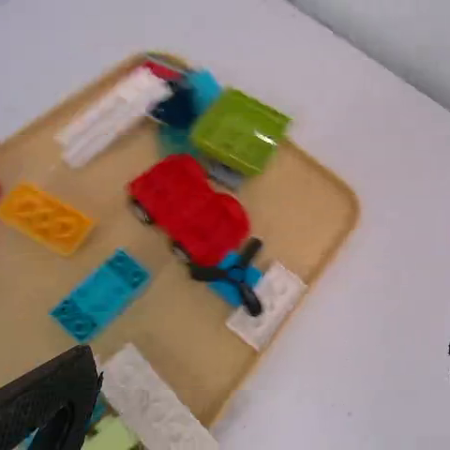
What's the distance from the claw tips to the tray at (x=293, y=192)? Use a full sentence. The straight-line distance between the gripper tips and the tray is 0.253 m.
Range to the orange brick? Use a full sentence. The photo places the orange brick at a depth of 0.265 m.
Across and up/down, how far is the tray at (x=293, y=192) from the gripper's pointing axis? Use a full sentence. The in-plane displacement from the gripper axis to the tray at (x=293, y=192) amounts to 0.018 m right and 0.047 m down.
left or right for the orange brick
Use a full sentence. Measured against the claw, the orange brick lies left.
